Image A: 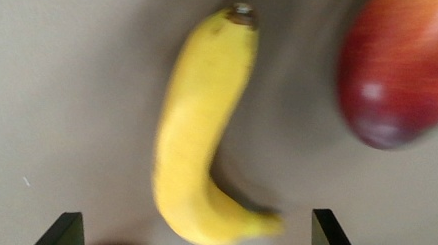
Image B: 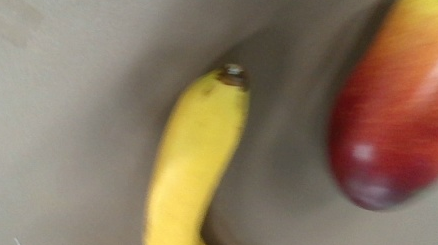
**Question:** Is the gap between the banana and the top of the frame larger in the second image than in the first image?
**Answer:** Yes

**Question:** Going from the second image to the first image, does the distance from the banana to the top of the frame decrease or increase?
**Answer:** Decrease

